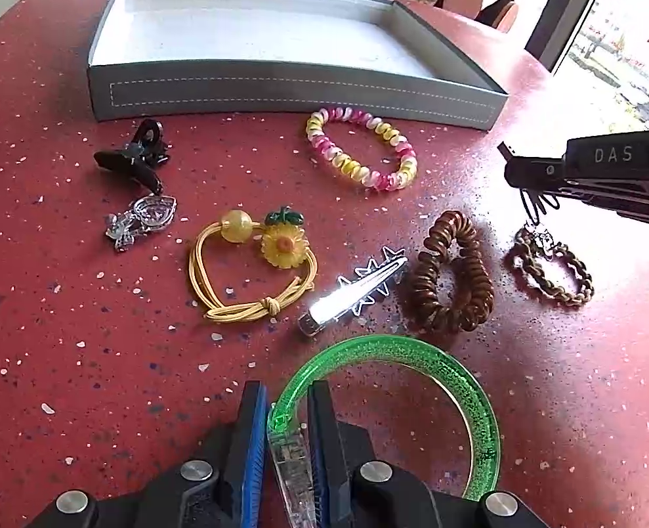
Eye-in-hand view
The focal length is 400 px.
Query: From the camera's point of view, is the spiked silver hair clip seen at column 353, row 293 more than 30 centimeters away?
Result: No.
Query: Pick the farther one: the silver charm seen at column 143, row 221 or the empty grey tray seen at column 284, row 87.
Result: The farther one is the empty grey tray.
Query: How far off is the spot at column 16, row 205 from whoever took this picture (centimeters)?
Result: 15.0 centimeters.
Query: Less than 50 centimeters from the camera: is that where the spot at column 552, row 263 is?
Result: Yes.
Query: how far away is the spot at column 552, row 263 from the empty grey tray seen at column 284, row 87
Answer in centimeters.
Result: approx 19.0 centimeters
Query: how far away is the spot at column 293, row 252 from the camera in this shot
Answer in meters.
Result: I'd estimate 0.162 meters.
